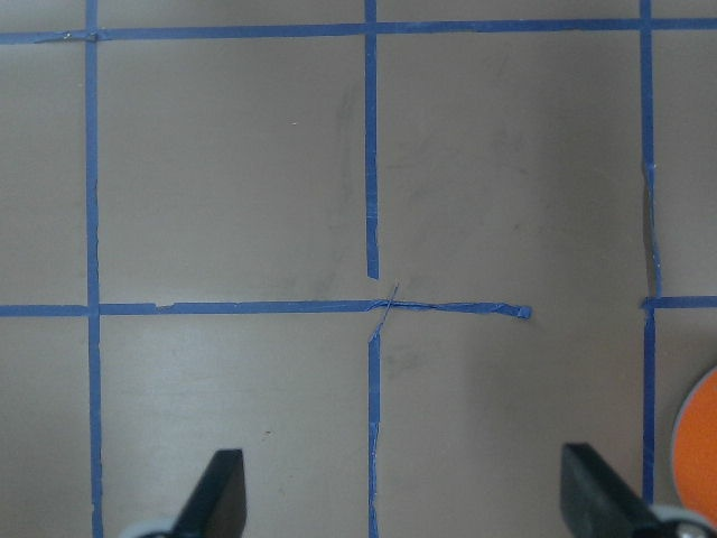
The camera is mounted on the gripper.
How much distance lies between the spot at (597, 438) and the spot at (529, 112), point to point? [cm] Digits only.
28.6
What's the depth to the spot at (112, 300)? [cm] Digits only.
45.2
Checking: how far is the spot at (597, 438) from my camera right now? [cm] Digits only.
44.7
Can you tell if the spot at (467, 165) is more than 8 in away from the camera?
Yes
